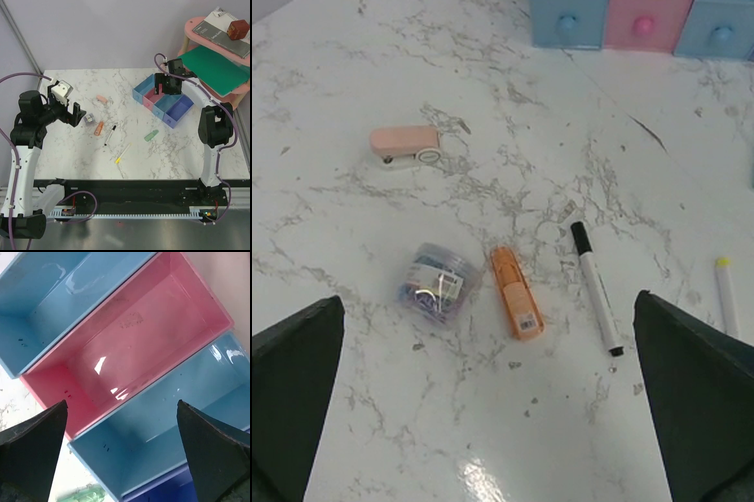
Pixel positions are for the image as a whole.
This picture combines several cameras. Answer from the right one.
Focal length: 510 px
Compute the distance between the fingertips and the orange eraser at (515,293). approx. 0.290 metres
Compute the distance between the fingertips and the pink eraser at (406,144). approx. 0.351 metres
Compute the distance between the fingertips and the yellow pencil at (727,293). approx. 0.348 metres
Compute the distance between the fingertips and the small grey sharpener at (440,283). approx. 0.257 metres
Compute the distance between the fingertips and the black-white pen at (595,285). approx. 0.305 metres
